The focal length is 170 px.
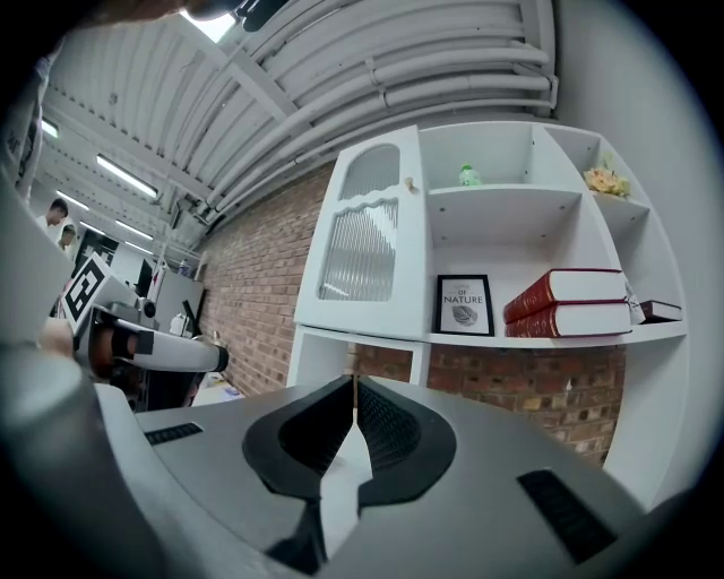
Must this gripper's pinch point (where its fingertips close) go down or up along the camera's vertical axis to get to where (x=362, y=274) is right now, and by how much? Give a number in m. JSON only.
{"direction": "up", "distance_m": 0.088}

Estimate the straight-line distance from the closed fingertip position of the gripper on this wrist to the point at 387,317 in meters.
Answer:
0.20

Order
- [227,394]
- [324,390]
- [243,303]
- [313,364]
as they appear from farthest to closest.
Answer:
[243,303] > [227,394] > [313,364] > [324,390]

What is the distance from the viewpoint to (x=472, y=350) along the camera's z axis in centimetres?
45.9

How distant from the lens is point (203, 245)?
2.59 m

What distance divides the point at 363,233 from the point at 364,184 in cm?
17.2

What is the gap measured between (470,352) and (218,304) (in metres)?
1.94

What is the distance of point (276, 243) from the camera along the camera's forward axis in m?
1.14

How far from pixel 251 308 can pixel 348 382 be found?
1212 mm

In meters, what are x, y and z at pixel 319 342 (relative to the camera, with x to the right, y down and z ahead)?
(-0.109, 0.140, 0.449)

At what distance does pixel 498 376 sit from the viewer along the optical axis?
15.66 inches

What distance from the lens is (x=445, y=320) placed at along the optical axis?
433mm

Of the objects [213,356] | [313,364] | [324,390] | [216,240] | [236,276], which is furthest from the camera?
[216,240]

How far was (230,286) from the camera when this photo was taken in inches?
52.74

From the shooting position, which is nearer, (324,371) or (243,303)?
(324,371)

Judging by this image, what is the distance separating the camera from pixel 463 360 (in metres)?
0.46

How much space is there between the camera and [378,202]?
38.8 cm

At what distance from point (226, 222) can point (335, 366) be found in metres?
2.81

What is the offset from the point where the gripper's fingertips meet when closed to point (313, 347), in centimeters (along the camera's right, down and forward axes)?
(-11.3, 9.6, 32.3)

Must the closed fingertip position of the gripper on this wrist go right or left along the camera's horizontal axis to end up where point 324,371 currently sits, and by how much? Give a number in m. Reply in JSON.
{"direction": "left", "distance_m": 0.095}

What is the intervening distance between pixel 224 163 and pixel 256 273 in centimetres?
172.3

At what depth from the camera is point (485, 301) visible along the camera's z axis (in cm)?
41.1

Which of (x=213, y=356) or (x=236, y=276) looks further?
(x=236, y=276)

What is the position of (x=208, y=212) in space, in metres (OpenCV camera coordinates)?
(-2.225, -1.168, 1.896)

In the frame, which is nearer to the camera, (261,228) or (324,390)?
(324,390)

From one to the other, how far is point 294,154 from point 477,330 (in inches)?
65.96

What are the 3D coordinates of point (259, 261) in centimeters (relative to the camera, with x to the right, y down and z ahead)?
(-75.8, -22.3, 118.0)
